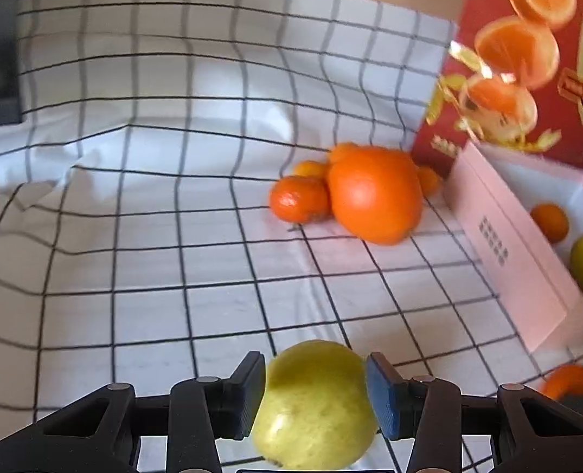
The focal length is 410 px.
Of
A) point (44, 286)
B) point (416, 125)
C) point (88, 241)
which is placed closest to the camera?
point (44, 286)

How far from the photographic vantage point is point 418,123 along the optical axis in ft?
1.445

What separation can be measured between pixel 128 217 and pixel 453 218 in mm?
294

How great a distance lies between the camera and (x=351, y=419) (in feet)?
0.505

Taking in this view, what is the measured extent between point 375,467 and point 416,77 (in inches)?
15.68

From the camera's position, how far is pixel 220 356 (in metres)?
0.224

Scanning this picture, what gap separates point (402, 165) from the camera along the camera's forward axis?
292 millimetres

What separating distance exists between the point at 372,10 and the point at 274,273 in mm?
284

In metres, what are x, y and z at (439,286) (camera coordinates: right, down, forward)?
(0.115, 0.038, 0.300)

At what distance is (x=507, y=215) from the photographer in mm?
300

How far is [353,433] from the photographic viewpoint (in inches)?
6.06

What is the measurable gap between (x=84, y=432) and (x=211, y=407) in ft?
0.105

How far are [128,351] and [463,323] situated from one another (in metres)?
0.229

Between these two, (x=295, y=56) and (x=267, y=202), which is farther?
(x=295, y=56)

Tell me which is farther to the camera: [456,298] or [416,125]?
[416,125]

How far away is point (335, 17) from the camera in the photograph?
35.9cm

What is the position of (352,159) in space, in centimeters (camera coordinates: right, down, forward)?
(4.5, -5.7, 29.4)

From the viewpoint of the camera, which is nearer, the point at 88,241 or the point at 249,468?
the point at 249,468

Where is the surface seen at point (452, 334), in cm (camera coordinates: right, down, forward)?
(11.4, 6.9, 26.5)

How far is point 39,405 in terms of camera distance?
0.574 feet

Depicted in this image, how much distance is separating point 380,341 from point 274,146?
18.6cm

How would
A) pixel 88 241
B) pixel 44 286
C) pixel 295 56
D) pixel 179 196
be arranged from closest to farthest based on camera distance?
pixel 44 286 → pixel 88 241 → pixel 179 196 → pixel 295 56

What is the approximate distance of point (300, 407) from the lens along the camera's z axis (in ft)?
0.508
